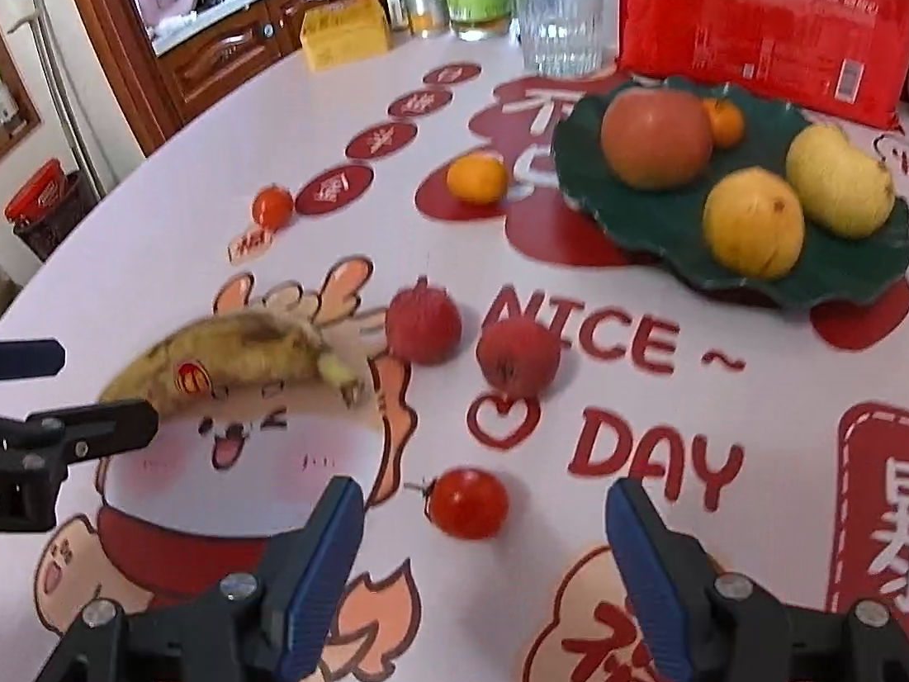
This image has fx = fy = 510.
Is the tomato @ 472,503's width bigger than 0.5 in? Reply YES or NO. YES
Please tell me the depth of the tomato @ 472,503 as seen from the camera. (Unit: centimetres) 16.6
